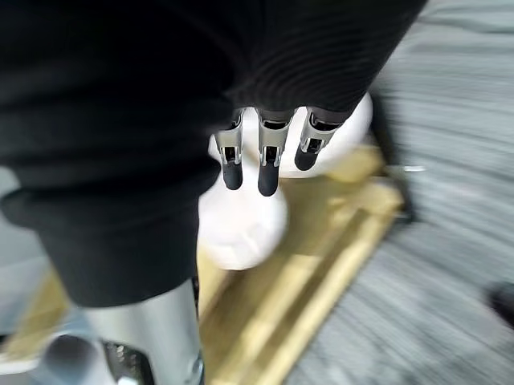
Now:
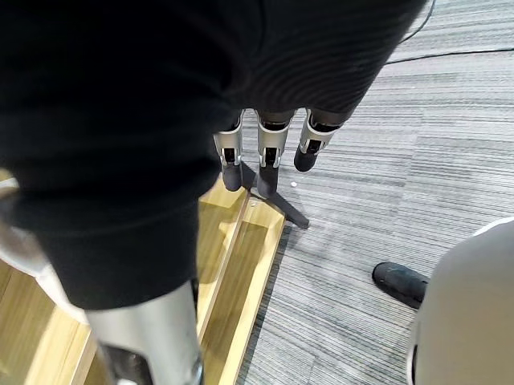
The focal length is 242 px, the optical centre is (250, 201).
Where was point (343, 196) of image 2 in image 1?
[473, 196]
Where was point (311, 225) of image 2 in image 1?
[420, 221]
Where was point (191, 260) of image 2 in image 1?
on the gripper
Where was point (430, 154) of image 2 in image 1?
out of view
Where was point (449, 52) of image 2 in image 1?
out of view
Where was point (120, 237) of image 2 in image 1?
on the gripper
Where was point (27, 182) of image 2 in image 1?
on the gripper
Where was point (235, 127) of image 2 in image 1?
on the gripper
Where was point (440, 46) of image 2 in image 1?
out of view
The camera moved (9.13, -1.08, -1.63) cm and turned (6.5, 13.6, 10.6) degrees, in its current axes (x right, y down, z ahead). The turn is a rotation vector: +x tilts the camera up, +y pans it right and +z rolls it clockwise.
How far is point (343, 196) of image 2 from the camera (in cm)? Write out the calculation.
In image 1: (473, 196)
Lens distortion: small
Without the rotation = (473, 196) rotated by (-6.5, -13.6, -10.6) degrees = (383, 192)
Parallax in x = 383 - 343 = 40 px
Pixels from centre = 383 - 250 = 133 px
Depth = (focal length * move right - pixels from centre * move ahead) / parallax = (242 * 9.13 - 133 * (-1.63)) / 40 = (2209.46 - (-216.79)) / 40 = 2426.25 / 40 = 60.7 cm
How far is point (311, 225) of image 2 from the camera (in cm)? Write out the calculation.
In image 1: (420, 221)
Lens distortion: small
Without the rotation = (420, 221) rotated by (-6.5, -13.6, -10.6) degrees = (349, 221)
Parallax in x = 349 - 311 = 38 px
Pixels from centre = 349 - 250 = 99 px
Depth = (focal length * move right - pixels from centre * move ahead) / parallax = (242 * 9.13 - 99 * (-1.63)) / 38 = (2209.46 - (-161.37)) / 38 = 2370.83 / 38 = 62.4 cm
